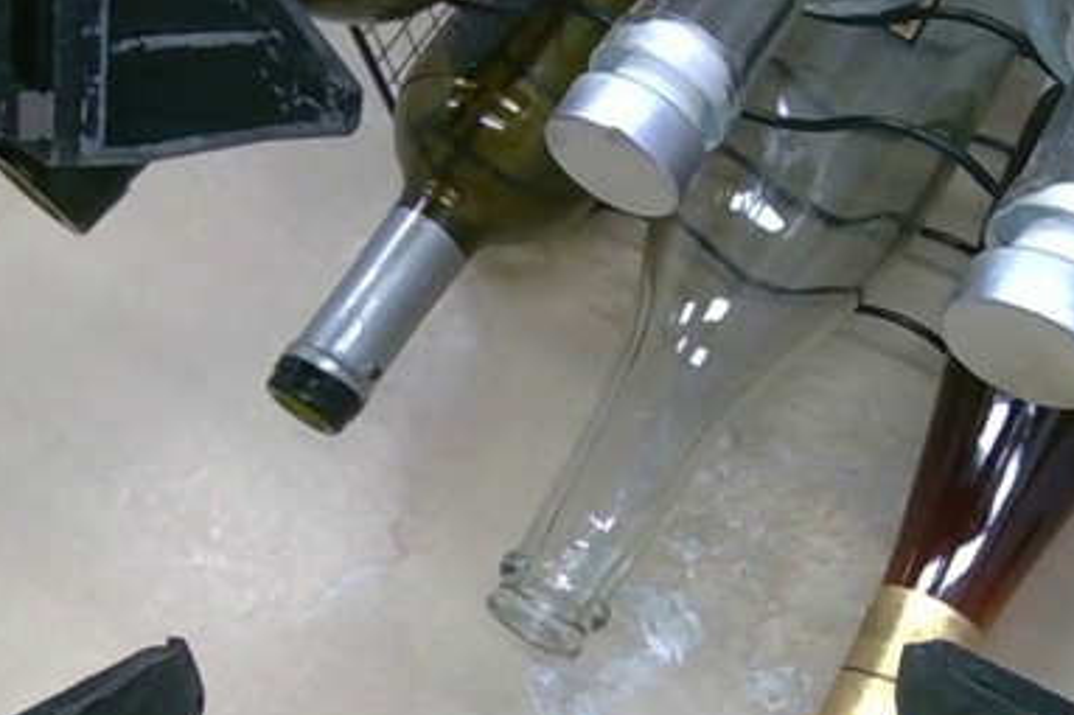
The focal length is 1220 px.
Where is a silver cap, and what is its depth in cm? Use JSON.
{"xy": [646, 107], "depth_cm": 25.0}
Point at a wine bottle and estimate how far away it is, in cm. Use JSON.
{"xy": [489, 197], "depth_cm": 37.7}
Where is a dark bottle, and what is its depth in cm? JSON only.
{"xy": [1010, 466], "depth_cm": 31.7}
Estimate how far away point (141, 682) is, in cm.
12.5
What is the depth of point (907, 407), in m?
0.387
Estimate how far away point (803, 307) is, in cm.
34.3
